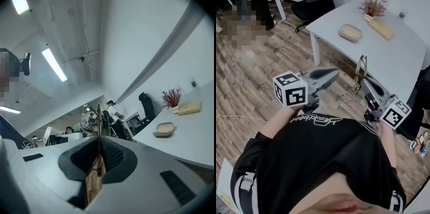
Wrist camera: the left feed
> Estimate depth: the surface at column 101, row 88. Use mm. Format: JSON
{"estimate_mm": 3154}
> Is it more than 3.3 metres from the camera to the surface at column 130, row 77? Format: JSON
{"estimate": false}
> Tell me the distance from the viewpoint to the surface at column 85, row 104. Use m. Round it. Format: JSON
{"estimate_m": 2.89}
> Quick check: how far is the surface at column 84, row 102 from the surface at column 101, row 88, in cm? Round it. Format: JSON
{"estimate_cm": 111}
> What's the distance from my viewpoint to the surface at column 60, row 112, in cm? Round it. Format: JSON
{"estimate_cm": 259}
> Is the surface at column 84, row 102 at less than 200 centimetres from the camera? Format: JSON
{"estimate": false}
